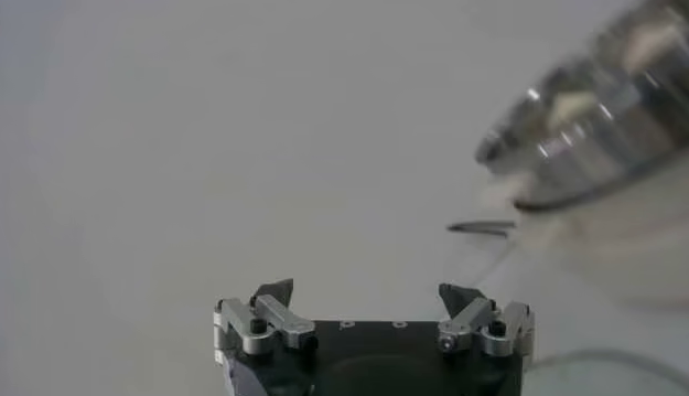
more remote of pixel x=634, y=174 and pixel x=309, y=63: pixel x=309, y=63
depth at pixel x=241, y=74 (inches): 26.8
pixel x=618, y=102 depth (inches): 10.7
